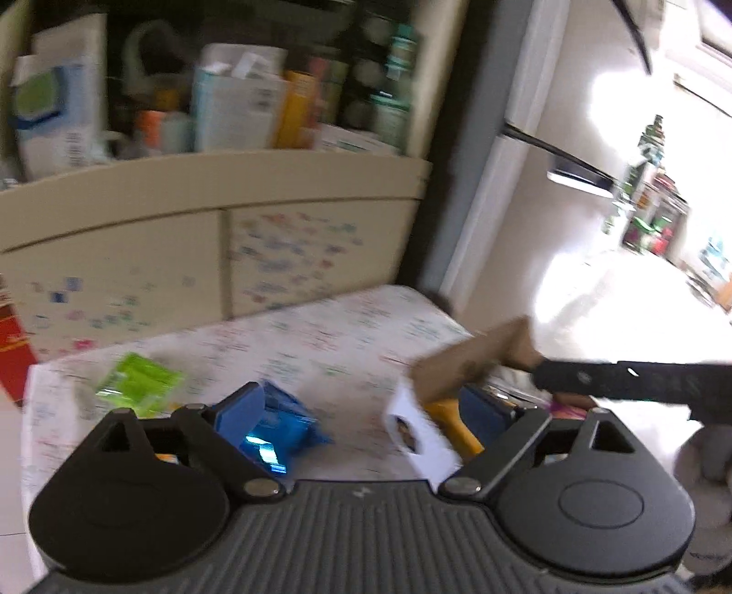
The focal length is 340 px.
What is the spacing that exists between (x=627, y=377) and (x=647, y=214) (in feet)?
12.513

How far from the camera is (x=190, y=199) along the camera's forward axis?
0.956ft

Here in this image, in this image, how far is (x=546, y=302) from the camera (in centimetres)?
77.8

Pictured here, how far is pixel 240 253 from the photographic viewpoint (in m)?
0.363

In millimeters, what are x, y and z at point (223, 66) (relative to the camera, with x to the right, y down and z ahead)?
(-124, -214, 230)

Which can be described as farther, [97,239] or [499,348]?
[499,348]

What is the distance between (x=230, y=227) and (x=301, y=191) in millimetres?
88

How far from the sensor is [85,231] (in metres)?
0.239

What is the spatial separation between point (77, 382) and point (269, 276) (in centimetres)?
26.9

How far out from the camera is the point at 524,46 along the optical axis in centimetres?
31.7

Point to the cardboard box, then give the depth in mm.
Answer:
(476, 361), 348 mm

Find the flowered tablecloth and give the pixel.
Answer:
(348,338)

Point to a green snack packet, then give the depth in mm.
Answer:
(137, 384), 281 mm

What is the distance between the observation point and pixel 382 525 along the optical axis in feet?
0.163

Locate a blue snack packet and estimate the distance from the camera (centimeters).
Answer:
[279,427], 24.3 centimeters

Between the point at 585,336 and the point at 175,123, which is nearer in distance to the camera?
the point at 175,123

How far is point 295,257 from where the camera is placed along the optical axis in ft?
1.350

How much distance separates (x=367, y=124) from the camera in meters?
0.419

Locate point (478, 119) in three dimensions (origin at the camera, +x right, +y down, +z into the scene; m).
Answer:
(0.172, -0.277, 0.428)

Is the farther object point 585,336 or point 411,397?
point 585,336

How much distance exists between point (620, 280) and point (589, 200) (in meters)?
1.848
